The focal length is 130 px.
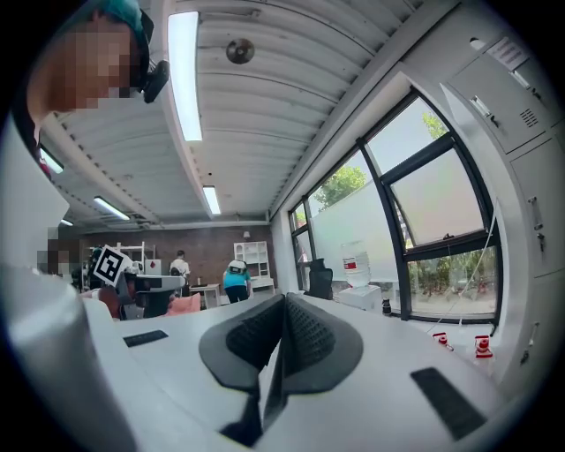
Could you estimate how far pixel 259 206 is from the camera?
14.058ft

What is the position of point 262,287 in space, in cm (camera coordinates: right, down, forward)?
(-71.3, 205.3, 430.4)

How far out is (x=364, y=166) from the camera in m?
1.68

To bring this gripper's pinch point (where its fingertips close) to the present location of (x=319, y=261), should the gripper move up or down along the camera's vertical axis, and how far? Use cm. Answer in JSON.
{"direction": "down", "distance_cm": 47.4}

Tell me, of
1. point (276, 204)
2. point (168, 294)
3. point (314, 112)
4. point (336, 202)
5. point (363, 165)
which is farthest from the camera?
point (276, 204)

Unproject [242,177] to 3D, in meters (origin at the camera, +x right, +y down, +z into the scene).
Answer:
(-0.891, -1.089, 2.718)

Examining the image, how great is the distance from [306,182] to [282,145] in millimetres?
931

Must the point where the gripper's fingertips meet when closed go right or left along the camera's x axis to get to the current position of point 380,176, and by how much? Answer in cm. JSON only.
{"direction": "right", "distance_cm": 120.8}

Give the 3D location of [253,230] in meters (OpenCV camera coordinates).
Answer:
(-1.095, 0.132, 4.844)

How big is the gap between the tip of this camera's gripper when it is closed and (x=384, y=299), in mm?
1865

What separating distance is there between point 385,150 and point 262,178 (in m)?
2.37

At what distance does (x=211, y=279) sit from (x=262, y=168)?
152.19 inches

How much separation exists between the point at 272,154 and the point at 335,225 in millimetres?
1742

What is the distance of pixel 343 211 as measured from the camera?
84.41 inches

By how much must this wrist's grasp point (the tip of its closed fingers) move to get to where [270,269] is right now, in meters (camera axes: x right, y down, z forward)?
(-0.462, 1.486, 4.592)

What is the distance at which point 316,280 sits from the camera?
6.564ft

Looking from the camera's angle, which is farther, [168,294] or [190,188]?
[190,188]

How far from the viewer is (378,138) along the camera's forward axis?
4.533 ft

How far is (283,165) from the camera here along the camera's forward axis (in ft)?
8.44

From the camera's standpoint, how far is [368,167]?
1480 millimetres

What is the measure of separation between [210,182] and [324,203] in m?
2.52

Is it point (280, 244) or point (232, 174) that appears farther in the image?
point (280, 244)

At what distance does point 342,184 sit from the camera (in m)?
2.15

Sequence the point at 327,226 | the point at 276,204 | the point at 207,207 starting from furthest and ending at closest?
the point at 276,204, the point at 207,207, the point at 327,226

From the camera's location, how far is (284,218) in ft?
13.64

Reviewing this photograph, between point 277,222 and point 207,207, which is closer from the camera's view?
point 207,207

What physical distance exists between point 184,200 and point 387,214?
14.349 feet
